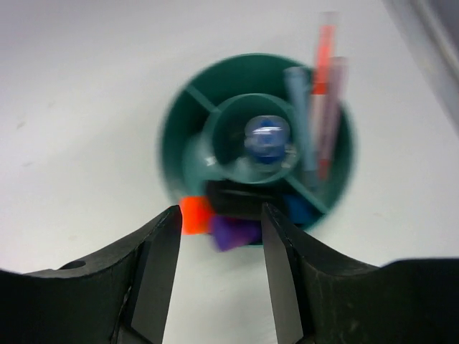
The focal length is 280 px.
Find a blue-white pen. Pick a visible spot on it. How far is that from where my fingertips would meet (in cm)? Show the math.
Where the fingertips would meet: pixel (220, 210), depth ~ 14.9 cm
Blue-white pen: pixel (295, 78), depth ~ 20.3 cm
Ahead = object depth - fingertip depth = 20.3 - 14.9 = 5.4 cm
Right of the fingertips ~ 5.2 cm
Down from the fingertips ~ -8.8 cm
Straight-line distance = sqrt(ahead**2 + right**2 + down**2) = sqrt(5.4**2 + 5.2**2 + (-8.8)**2) = 11.6 cm
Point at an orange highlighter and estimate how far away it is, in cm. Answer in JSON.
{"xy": [327, 30], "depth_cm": 31.5}
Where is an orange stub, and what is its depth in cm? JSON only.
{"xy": [198, 213], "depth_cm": 18.2}
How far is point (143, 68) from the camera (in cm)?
33.0
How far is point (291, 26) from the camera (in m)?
0.32
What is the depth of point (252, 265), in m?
0.29
